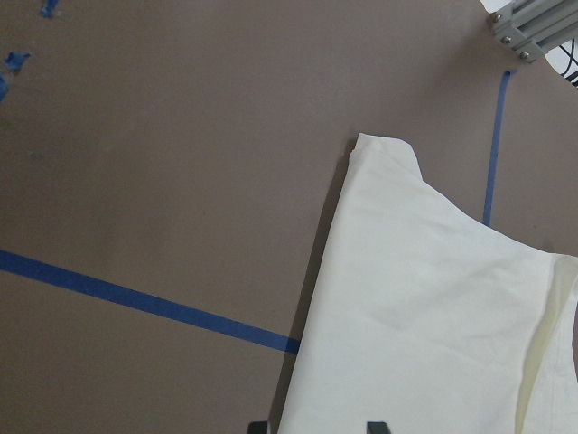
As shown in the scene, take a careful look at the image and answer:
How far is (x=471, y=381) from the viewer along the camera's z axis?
36.1 cm

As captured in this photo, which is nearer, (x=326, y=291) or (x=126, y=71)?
(x=126, y=71)

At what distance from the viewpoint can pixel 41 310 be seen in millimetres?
227

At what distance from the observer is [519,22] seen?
1.438ft

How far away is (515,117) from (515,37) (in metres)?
0.087

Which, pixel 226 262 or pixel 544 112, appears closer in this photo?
pixel 226 262

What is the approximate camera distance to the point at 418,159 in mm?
382

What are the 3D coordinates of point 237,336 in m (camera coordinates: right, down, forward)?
(-0.034, 0.077, 0.274)

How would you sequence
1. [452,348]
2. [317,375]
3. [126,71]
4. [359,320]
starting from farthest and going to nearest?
[452,348] > [359,320] > [317,375] > [126,71]

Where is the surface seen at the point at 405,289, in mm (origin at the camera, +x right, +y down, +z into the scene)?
(96, 58, 346)

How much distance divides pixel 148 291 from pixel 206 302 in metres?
0.037

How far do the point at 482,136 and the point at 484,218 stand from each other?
0.086m

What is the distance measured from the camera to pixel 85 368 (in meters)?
0.232

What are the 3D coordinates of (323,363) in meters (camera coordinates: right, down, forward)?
(0.024, 0.102, 0.298)

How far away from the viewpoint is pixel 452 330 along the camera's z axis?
36.2 cm

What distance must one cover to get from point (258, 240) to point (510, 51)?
0.388 m

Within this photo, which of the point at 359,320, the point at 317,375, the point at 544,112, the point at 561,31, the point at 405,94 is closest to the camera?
the point at 317,375

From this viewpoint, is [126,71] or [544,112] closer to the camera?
[126,71]

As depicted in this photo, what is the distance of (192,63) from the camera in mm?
294

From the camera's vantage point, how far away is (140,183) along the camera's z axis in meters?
0.264

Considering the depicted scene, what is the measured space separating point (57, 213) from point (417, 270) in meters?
0.271

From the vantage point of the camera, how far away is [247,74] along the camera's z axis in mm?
313

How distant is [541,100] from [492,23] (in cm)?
10.8
